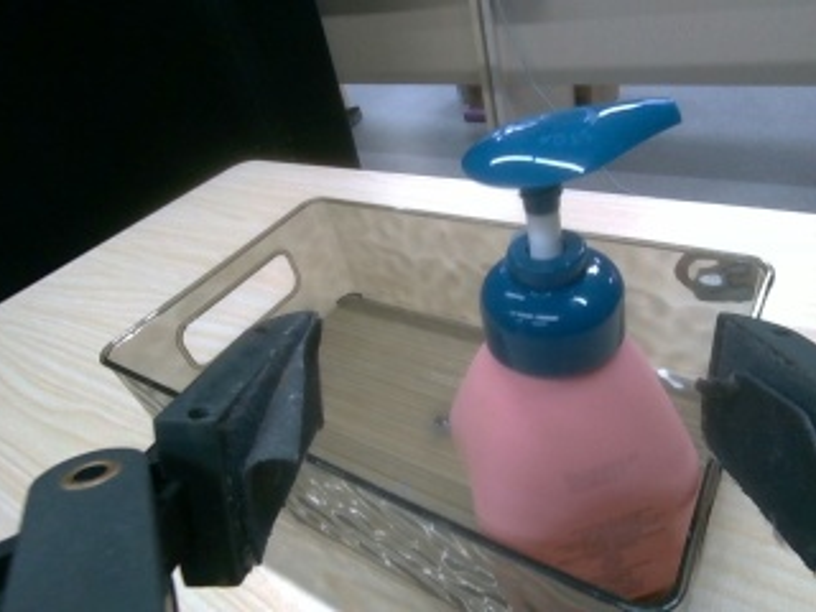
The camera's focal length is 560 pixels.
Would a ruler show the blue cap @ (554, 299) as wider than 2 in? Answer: No.
